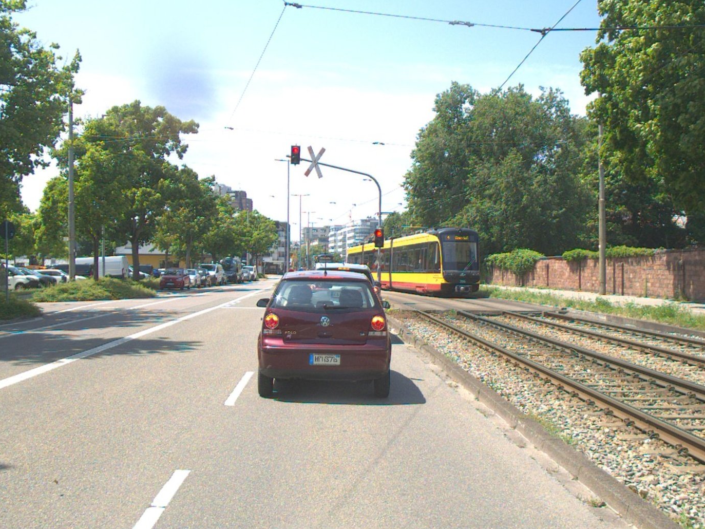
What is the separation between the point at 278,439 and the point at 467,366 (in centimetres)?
611

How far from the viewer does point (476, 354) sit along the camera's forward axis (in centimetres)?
1556

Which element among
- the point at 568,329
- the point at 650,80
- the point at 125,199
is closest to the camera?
the point at 568,329

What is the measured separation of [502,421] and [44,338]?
12.4 metres

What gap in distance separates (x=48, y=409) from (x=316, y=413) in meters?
2.82

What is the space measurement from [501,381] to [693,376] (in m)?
3.14

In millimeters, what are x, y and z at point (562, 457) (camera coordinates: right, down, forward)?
(1739, 1526, 6896)

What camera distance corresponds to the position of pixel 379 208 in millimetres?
35253

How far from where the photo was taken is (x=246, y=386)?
10.6 meters

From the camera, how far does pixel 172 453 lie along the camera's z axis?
22.4ft

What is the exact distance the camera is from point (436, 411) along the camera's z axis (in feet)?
29.7

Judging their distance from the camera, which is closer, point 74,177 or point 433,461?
point 433,461

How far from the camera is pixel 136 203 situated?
177ft

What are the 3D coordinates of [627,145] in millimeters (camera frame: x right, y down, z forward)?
(10688, -4438, 32551)

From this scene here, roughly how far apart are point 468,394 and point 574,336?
9689 mm

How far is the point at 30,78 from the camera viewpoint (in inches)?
1007

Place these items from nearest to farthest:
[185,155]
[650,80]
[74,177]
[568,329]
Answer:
[568,329]
[650,80]
[74,177]
[185,155]

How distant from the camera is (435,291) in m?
44.0

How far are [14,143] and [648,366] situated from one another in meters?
21.6

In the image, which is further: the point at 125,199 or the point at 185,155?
the point at 185,155

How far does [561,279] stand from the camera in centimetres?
5159

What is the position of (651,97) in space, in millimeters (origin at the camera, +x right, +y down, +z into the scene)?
(10015, -5328, 28052)

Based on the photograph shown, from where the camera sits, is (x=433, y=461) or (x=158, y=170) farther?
(x=158, y=170)
